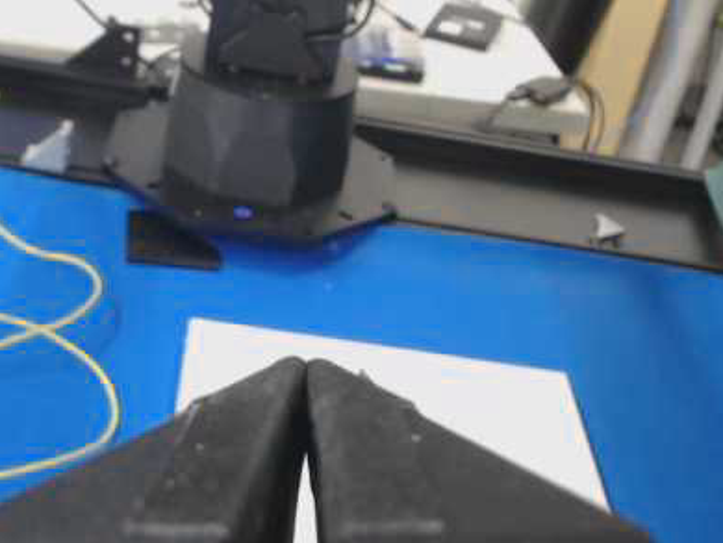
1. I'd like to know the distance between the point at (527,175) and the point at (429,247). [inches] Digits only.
6.2
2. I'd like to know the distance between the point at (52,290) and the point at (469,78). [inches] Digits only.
23.0
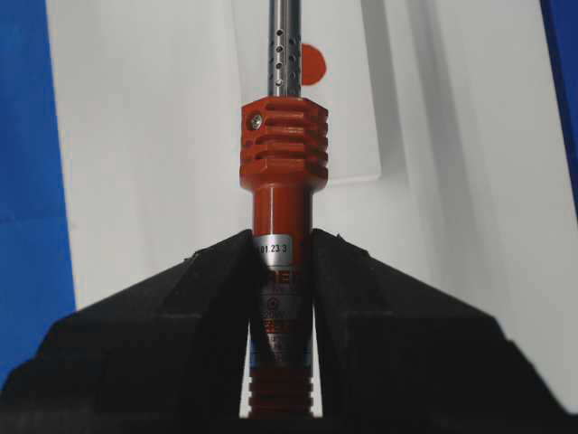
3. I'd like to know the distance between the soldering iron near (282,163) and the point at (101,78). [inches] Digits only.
6.2
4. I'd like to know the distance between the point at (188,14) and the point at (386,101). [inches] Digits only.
3.9
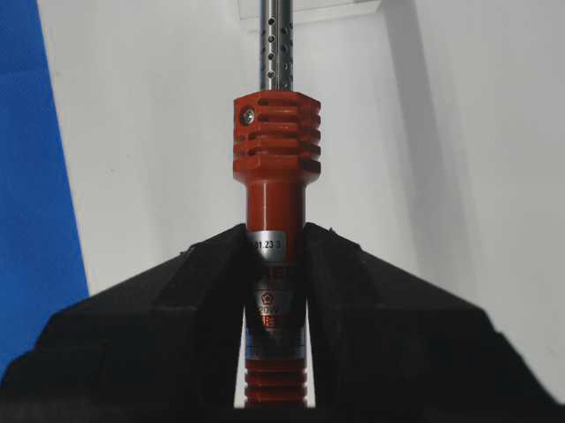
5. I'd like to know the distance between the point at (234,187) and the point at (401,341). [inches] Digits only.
6.9
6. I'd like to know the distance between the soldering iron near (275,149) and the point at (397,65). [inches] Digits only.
4.5
